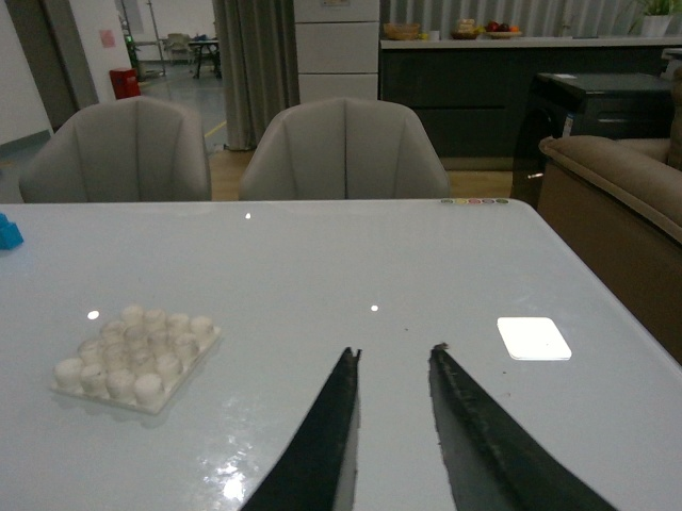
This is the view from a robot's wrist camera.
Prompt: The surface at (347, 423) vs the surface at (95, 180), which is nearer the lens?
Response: The surface at (347, 423)

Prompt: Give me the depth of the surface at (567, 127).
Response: 154.9cm

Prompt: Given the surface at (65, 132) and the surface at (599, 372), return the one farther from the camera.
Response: The surface at (65, 132)

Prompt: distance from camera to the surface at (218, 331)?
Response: 51.2cm

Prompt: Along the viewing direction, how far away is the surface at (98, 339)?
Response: 46.8cm

